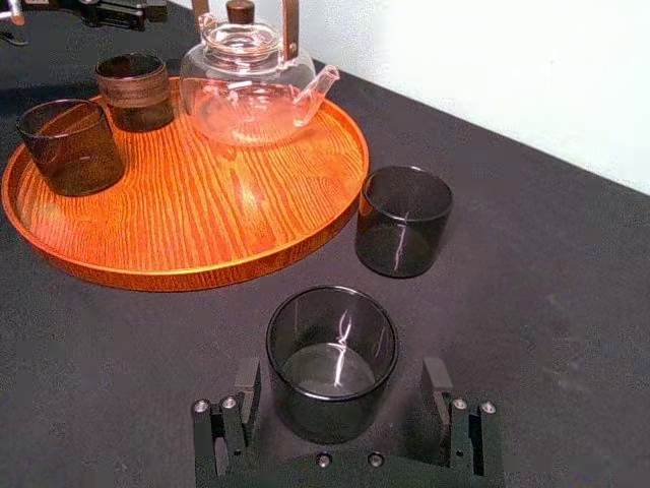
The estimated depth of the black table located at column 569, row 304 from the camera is twenty-nine centimetres.
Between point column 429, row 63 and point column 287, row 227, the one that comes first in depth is point column 287, row 227.
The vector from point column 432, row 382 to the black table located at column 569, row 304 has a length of eighteen centimetres.
